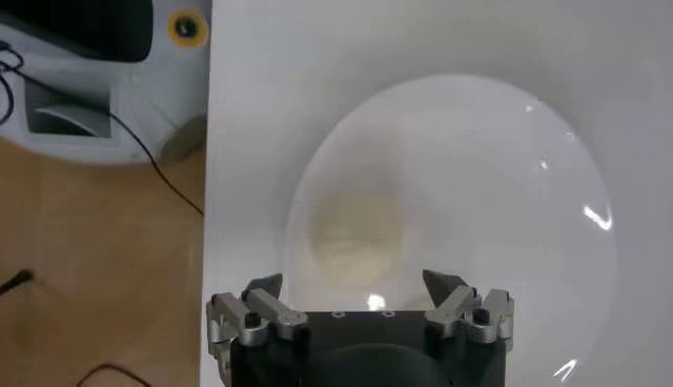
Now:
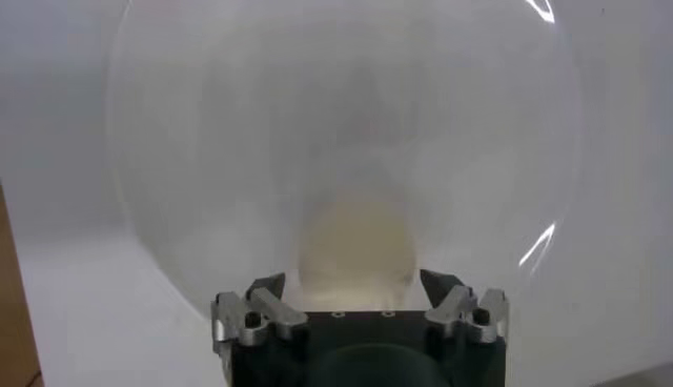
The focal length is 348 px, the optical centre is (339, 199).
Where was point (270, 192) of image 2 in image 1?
[376, 285]
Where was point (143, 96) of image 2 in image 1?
[310, 214]
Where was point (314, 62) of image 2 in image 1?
[420, 197]
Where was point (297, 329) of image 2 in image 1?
on the gripper
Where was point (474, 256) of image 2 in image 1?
[520, 354]
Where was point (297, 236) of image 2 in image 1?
hidden
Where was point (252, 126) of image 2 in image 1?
[372, 237]
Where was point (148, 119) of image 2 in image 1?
[310, 228]
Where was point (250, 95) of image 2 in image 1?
[374, 216]
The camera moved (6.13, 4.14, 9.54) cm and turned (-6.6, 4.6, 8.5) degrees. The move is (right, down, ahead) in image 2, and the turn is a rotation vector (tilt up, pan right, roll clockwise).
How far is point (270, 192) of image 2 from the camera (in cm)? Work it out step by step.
Same point in image 1: (376, 285)
Lens distortion: small
Without the rotation = (376, 285) rotated by (6.6, -4.6, -8.5) degrees = (357, 239)
Disparity in x = 357 - 270 = 87 px
Pixels from centre = 357 - 339 = 18 px
Depth = (focal length * move right - pixels from centre * move ahead) / disparity = (348 * 6.13 - 18 * 9.54) / 87 = (2133.24 - 171.72) / 87 = 1961.52 / 87 = 22.5 cm
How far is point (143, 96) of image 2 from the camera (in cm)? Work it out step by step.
Same point in image 1: (310, 214)
Lens distortion: small
Without the rotation = (310, 214) rotated by (6.6, -4.6, -8.5) degrees = (281, 180)
Disparity in x = 281 - 143 = 138 px
Pixels from centre = 281 - 339 = -58 px
Depth = (focal length * move right - pixels from centre * move ahead) / disparity = (348 * 6.13 - (-58) * 9.54) / 138 = (2133.24 - (-553.32)) / 138 = 2686.56 / 138 = 19.5 cm
